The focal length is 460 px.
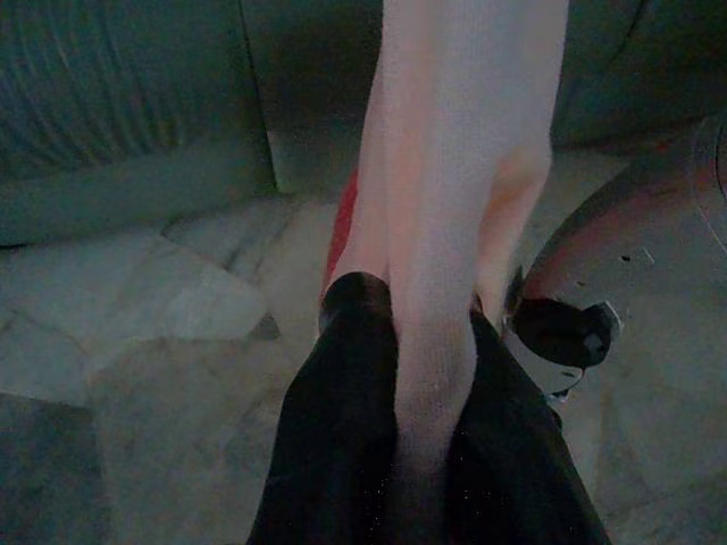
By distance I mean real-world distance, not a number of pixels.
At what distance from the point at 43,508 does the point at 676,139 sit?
0.85m

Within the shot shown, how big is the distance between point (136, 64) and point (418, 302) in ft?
1.89

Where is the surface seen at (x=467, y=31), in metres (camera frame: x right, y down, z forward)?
(0.014, -0.033, 0.062)

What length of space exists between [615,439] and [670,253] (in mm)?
532

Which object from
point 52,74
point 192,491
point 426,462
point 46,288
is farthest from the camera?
point 46,288

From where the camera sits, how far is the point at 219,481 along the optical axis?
25.83 inches

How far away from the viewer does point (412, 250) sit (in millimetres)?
63

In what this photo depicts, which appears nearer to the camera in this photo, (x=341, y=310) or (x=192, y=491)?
(x=341, y=310)

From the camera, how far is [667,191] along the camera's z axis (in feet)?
0.88

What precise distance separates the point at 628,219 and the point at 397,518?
11.63 inches

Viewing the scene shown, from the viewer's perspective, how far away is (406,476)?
0.06 m

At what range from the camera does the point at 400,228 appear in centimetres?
7.0

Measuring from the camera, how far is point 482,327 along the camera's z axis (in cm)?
7.1

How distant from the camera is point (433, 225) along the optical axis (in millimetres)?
61

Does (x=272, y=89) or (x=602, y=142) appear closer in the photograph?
(x=272, y=89)

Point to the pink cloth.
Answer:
(454, 204)

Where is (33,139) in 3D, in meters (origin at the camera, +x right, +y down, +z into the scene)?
(-0.390, -0.156, 0.533)

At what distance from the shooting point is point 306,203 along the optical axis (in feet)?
2.94
